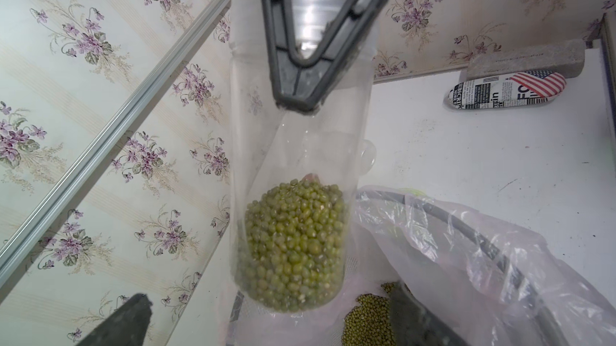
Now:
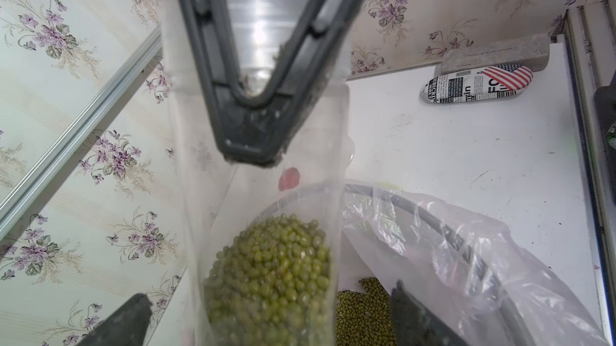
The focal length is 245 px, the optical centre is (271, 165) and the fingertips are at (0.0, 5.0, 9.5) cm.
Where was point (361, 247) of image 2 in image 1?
[391, 253]
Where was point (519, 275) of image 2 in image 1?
[556, 285]
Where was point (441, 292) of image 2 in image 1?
[473, 298]
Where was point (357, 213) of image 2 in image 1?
[389, 220]
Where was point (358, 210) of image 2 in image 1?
[389, 216]
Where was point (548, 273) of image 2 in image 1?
[585, 284]
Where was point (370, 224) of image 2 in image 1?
[402, 230]
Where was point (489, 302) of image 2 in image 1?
[525, 310]
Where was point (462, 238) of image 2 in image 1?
[497, 248]
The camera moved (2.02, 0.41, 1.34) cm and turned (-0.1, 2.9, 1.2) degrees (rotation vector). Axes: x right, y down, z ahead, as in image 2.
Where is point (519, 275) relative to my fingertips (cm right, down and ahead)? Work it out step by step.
Match in image 1: (556, 285)
Lens distortion: small
Without the rotation = (556, 285) rotated by (0.1, -2.9, -1.2) degrees = (530, 272)
Parallax in x = 530 - 519 = 11 px
Pixels from centre = 530 - 271 = 259 px
Depth = (focal length * move right - pixels from centre * move ahead) / parallax = (245 * 2.02 - 259 * 1.34) / 11 = (494.9 - 347.06) / 11 = 147.84 / 11 = 13.4 cm
Right of the camera: about 13.6 cm
Down from the camera: about 5.7 cm
From the fingertips = (right, down, depth) - fingertips = (13.6, 5.7, 13.4) - (0.0, 5.0, 9.5) = (13.6, 0.7, 3.9) cm
Between the fingers? no
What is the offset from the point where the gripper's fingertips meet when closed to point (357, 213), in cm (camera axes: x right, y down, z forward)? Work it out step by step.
Match in image 1: (389, 220)
Lens distortion: small
Without the rotation = (389, 220) rotated by (0.1, -2.9, -1.2) degrees = (375, 216)
Parallax in x = 375 - 357 = 18 px
Pixels from centre = 375 - 271 = 104 px
Depth = (focal length * move right - pixels from centre * move ahead) / parallax = (245 * 2.02 - 104 * 1.34) / 18 = (494.9 - 139.36) / 18 = 355.54 / 18 = 19.8 cm
Right of the camera: about 7.0 cm
Down from the camera: about 3.6 cm
From the fingertips = (right, down, depth) - fingertips = (7.0, 3.6, 19.8) - (0.0, 5.0, 9.5) = (7.0, -1.4, 10.3) cm
Between the fingers? no
